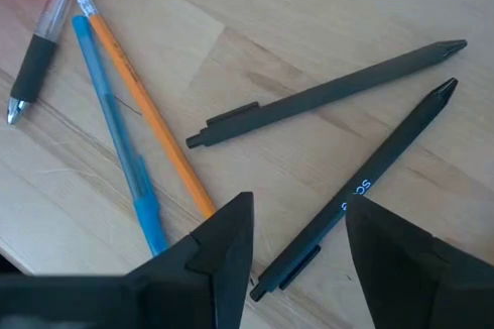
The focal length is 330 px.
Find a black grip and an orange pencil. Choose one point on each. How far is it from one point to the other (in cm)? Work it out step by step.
Black grip: pixel (42, 55), depth ≈ 19.0 cm
Orange pencil: pixel (148, 120), depth ≈ 18.1 cm
Offset across the image ≈ 7.7 cm
Depth offset = 19.0 - 18.1 = 0.9 cm
Distance = √(offset across the image² + depth offset²) = √(7.7² + 0.9²) = 7.8 cm
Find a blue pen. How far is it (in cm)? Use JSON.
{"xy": [117, 129], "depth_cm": 18.4}
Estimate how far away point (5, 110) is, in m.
0.202
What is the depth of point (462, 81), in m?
0.157
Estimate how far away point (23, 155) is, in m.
0.200
